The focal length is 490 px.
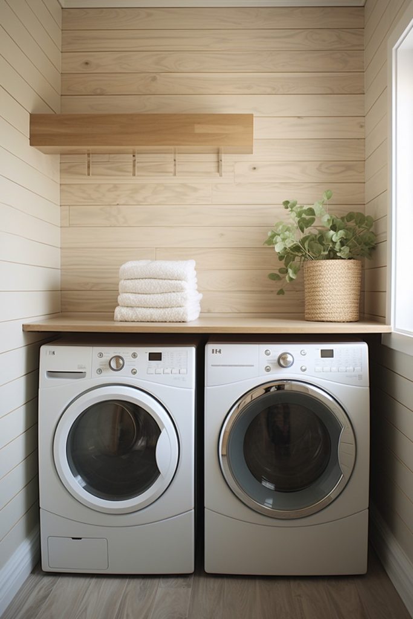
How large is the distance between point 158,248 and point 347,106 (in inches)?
43.1

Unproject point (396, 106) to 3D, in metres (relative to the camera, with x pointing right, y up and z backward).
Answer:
(0.71, 0.76, -1.83)

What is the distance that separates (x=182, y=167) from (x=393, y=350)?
4.05ft

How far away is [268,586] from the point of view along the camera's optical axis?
5.84 feet

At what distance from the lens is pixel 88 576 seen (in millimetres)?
1841

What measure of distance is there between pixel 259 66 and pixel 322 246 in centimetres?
94

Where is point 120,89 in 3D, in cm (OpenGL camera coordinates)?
(-40, 103, -229)

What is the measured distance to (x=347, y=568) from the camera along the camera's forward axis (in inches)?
70.9

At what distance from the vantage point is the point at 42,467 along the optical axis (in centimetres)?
182

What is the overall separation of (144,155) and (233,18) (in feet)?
2.46

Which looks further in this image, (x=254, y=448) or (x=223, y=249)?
(x=223, y=249)

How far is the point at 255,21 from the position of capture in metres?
2.26

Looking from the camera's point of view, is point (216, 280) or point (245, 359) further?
point (216, 280)

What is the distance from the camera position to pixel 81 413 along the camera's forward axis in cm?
181

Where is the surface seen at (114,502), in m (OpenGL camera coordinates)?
(-0.34, -0.71, -1.79)

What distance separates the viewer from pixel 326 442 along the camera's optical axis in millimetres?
1808

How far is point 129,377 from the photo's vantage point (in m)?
1.80

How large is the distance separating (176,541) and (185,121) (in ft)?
5.38

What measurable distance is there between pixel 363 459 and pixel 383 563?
1.47 feet

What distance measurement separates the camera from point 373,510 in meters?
2.10

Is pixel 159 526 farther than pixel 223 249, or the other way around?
pixel 223 249
